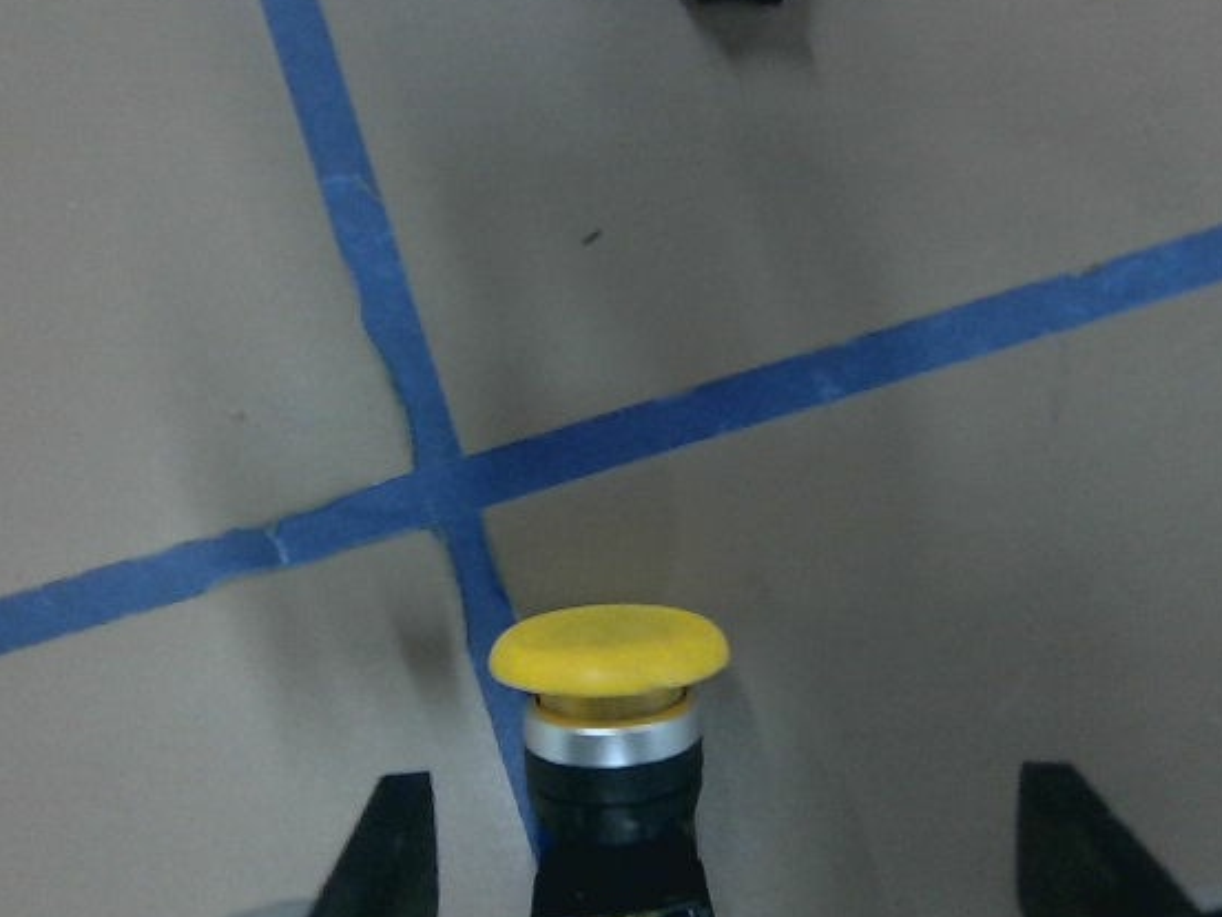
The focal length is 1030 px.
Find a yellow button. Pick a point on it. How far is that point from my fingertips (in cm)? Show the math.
Where the fingertips would meet: at (718, 799), depth ≈ 16.0 cm
Yellow button: at (596, 650), depth ≈ 15.9 cm
Forward = object depth - fingertip depth = 15.9 - 16.0 = -0.1 cm
Right of the fingertips ≈ -1.9 cm
Down from the fingertips ≈ -2.4 cm
Total distance = √(forward² + right² + down²) = √((-0.1)² + (-1.9)² + (-2.4)²) = 3.1 cm
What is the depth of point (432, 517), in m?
0.186
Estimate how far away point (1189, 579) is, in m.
0.193
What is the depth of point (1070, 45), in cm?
18.7
